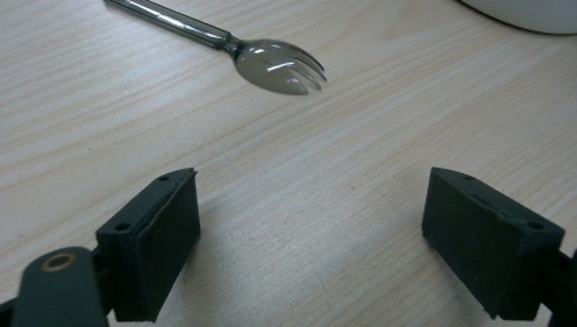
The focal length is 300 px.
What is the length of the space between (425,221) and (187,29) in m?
0.144

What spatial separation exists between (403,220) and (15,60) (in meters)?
0.191

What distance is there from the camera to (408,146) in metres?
0.124

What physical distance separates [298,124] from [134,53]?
9.1cm

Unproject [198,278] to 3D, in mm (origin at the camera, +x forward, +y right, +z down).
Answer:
(97, -30, 38)

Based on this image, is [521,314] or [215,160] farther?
[215,160]

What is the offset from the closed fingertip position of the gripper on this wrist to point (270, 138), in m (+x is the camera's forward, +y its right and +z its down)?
(0.011, -0.017, -0.018)

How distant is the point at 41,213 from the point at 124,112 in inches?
1.95

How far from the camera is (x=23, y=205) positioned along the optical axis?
108 millimetres

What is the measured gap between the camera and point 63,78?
0.451 ft

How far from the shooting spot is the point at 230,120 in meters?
0.128

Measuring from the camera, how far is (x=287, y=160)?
11.9 cm

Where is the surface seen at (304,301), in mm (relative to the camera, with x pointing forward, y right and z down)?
(95, 5, 44)

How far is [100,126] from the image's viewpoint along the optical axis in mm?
125

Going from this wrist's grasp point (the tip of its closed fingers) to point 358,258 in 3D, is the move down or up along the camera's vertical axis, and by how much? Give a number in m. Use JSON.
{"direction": "down", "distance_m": 0.025}

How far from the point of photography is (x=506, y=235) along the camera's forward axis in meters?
0.064

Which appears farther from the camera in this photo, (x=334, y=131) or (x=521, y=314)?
(x=334, y=131)

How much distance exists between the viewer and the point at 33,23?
0.154 m

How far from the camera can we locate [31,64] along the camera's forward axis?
0.462ft

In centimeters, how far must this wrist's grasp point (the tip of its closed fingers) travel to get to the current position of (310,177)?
0.3

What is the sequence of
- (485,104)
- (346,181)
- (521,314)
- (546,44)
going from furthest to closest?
(546,44) → (485,104) → (346,181) → (521,314)

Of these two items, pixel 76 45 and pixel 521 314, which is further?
pixel 76 45

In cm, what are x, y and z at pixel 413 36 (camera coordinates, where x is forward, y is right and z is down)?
(15.7, 6.6, -6.8)

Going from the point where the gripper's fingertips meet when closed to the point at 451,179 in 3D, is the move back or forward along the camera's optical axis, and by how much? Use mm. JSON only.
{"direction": "back", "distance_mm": 32}

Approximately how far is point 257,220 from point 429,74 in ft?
0.357

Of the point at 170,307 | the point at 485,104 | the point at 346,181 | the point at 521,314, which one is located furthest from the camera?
the point at 485,104

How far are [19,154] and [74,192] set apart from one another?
3.1 cm
